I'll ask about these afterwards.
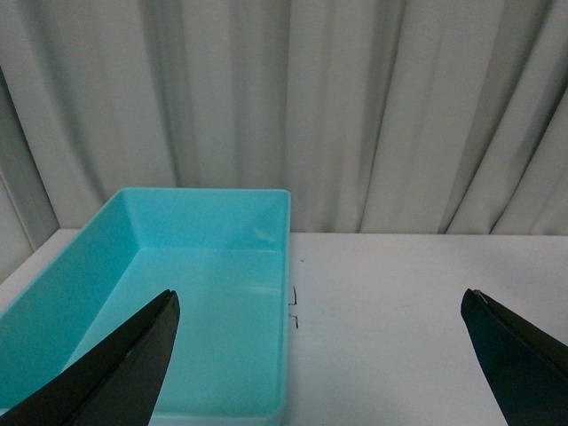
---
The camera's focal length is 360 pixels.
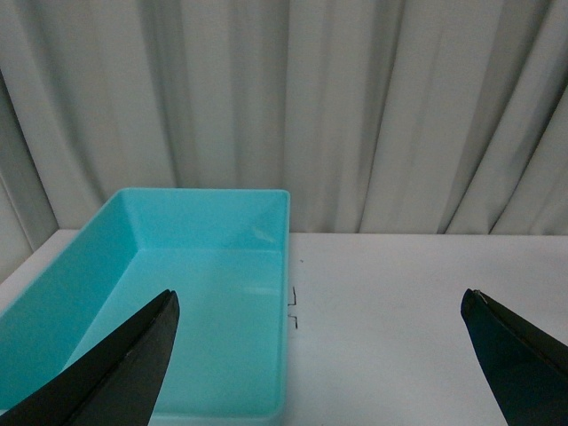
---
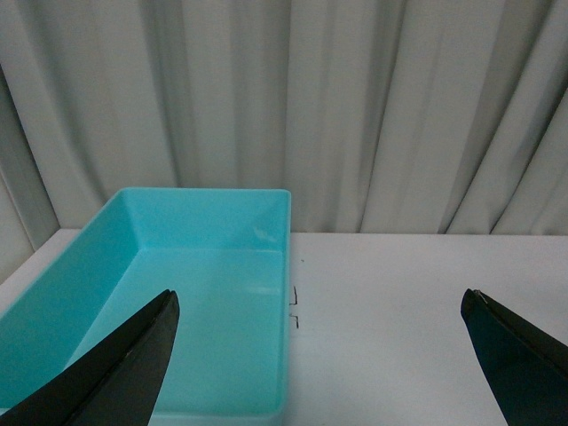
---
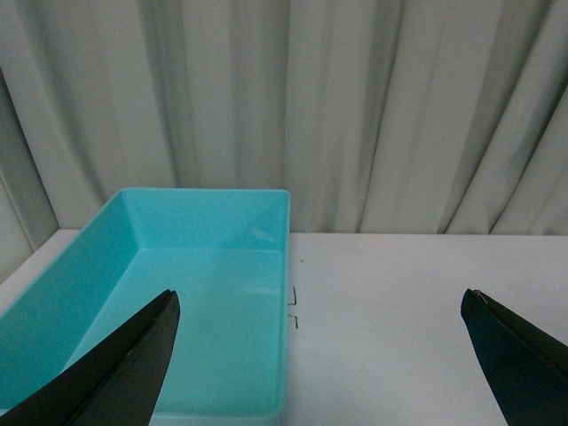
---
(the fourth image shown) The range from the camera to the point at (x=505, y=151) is 20 inches.
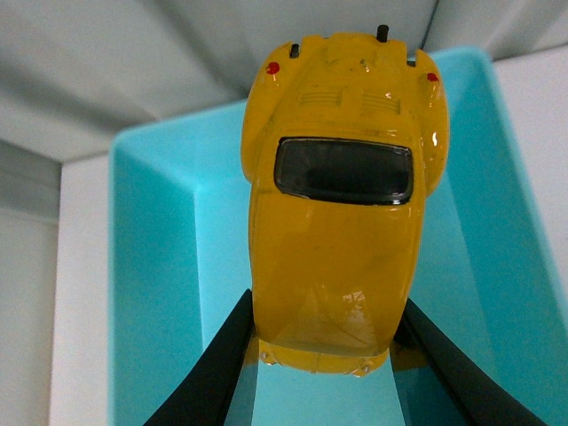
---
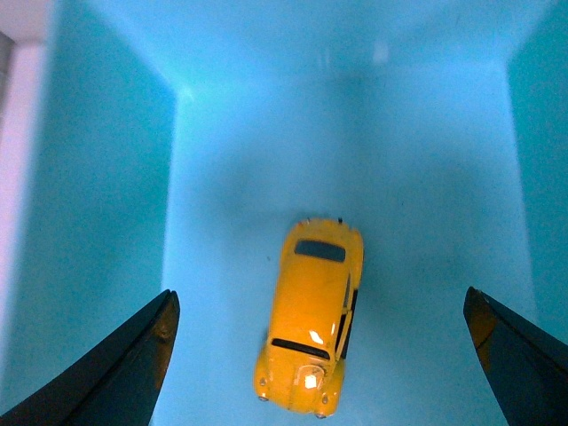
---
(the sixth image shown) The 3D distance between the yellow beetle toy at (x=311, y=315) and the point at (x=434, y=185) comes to 4 inches.
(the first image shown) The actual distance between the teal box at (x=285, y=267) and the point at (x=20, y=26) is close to 17 inches.
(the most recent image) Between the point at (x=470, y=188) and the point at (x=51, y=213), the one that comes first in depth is the point at (x=51, y=213).
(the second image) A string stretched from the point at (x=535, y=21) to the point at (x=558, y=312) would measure 14 inches.
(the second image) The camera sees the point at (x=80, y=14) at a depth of 17 inches.
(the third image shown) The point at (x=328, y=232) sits 23 inches from the camera.
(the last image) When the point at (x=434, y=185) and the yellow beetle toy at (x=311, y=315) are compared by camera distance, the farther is the point at (x=434, y=185).
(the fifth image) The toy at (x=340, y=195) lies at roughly 3 inches from the camera.
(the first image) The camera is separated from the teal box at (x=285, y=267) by 15 inches.
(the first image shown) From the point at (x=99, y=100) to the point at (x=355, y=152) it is 14 inches.
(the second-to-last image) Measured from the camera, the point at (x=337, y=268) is 3 inches away.
